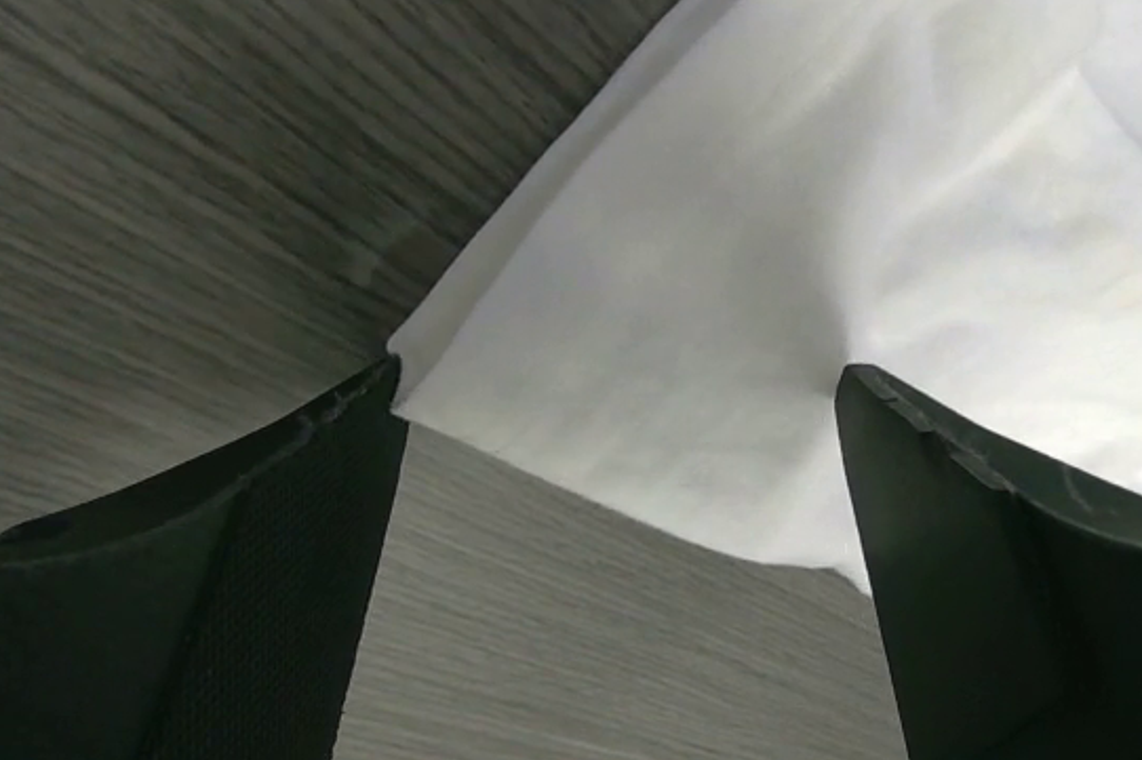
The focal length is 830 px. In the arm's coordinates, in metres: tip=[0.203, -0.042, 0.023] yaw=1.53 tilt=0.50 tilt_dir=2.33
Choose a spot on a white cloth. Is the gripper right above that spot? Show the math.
White cloth: pixel (970, 131)
Where the gripper would land: (615, 358)
Offset right in the image ≈ 0.072 m
Offset up in the image ≈ 0.036 m
Image right, in the arm's axes = (cos(yaw), sin(yaw)) = (cos(1.53), sin(1.53)) = (0.041, 0.999)
Image up, in the arm's axes = (-sin(yaw), cos(yaw)) = (-0.999, 0.041)
Move = offset right × image right + offset up × image up = 0.072 × (0.041, 0.999) + 0.036 × (-0.999, 0.041) = (-0.033, 0.073) m
Goal = tip + move = (0.203, -0.042) + (-0.033, 0.073) = (0.170, 0.031) m
Distance to move = √((-0.033)² + 0.073²) = 0.080 m
Lined up (within 0.02 m)? 0.080 ≥ 0.02, so no
